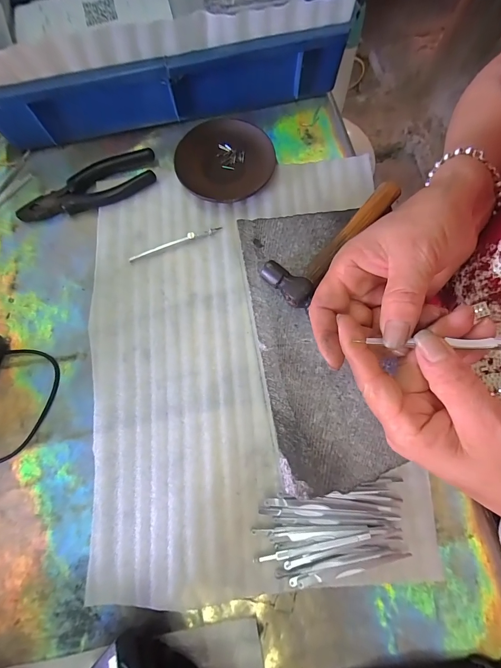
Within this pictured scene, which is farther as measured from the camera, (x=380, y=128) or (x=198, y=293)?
(x=380, y=128)

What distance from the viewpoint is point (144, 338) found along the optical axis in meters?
0.332

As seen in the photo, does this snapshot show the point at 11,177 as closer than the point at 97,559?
No

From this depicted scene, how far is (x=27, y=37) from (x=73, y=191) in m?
0.276

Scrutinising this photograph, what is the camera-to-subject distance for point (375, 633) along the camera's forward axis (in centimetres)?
27.3

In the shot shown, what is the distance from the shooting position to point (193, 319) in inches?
13.30

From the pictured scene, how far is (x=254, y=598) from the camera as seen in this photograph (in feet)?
0.908

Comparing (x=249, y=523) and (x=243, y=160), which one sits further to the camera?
(x=243, y=160)

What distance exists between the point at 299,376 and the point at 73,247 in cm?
29.9

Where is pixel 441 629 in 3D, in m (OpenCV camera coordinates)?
(0.166, 0.256, 0.272)

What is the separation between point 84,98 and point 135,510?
0.425m

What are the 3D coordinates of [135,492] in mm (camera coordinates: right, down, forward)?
(-108, 149, 295)

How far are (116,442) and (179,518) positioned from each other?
0.306ft

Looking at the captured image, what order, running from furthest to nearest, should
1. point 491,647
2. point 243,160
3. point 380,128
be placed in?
point 380,128 > point 243,160 > point 491,647

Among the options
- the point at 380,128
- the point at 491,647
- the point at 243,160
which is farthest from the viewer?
the point at 380,128

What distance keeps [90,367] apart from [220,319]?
14.3 cm

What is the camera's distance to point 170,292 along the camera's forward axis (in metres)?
0.346

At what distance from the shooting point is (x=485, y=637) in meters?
0.267

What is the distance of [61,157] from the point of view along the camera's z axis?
0.393m

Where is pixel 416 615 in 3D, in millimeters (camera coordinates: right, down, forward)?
(147, 248, 277)

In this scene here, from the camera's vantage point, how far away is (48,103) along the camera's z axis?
0.332 m

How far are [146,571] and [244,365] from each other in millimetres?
200

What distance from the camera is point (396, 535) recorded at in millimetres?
286
